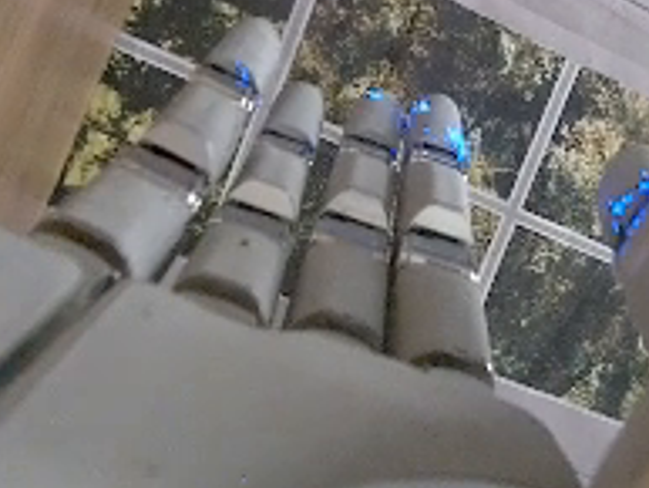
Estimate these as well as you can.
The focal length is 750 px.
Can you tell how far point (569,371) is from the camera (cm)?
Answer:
58.1
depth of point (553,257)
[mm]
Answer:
557
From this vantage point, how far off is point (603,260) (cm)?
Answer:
56.0
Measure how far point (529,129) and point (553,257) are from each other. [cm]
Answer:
9.3
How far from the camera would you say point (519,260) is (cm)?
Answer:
55.6
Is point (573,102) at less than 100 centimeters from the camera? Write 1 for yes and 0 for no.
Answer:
1
